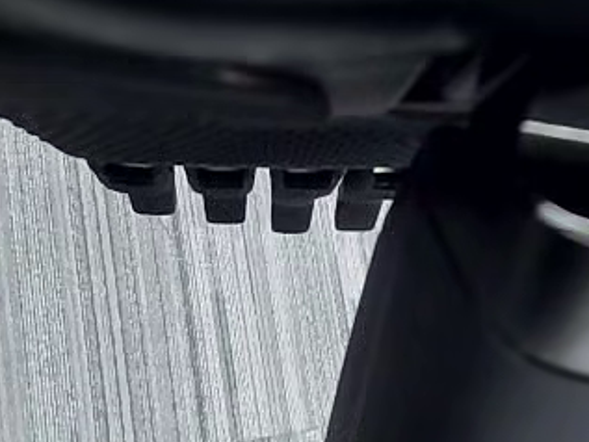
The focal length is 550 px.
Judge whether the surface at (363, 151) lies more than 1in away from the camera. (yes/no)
yes

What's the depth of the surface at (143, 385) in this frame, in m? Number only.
0.584

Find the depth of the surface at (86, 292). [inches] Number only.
23.1

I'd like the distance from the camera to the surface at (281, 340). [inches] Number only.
26.5

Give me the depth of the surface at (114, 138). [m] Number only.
0.063

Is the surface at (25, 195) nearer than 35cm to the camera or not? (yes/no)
no

